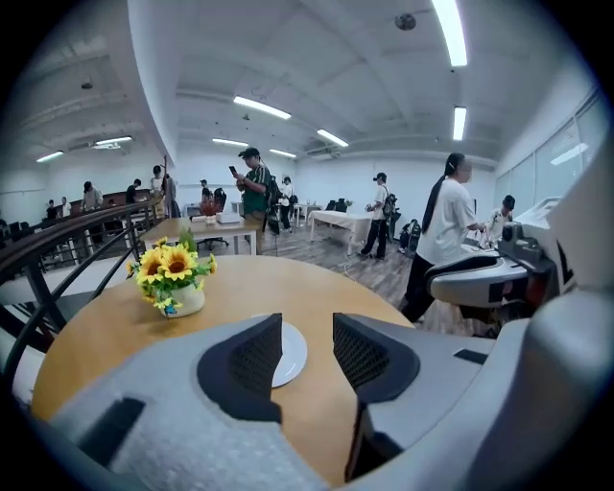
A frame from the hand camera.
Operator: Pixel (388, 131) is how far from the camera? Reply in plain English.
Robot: The range from the camera to pixel (388, 131) is 3503 mm.
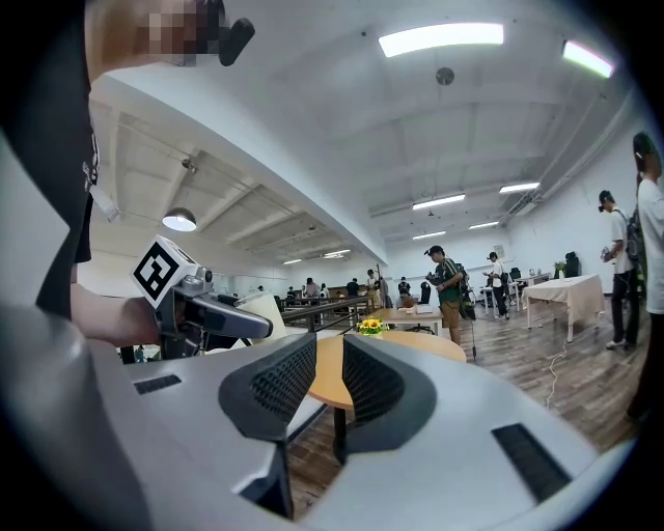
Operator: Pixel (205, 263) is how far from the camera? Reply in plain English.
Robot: The range from the camera to pixel (205, 263) is 5389 mm.
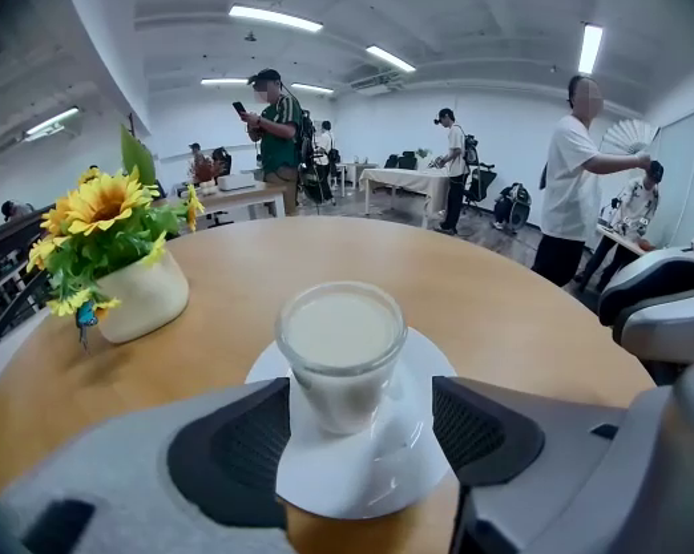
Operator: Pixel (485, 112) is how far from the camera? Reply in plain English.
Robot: The range from the camera to pixel (485, 112) is 2966 mm.
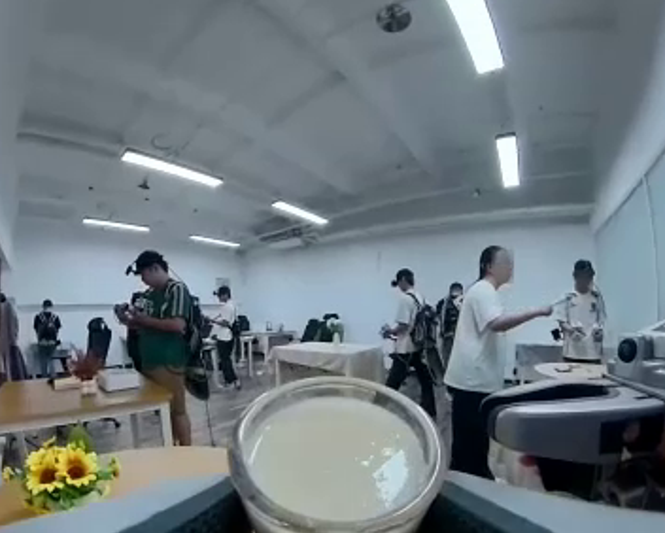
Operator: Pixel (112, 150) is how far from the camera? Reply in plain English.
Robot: The range from the camera to pixel (112, 150) is 3296 mm.
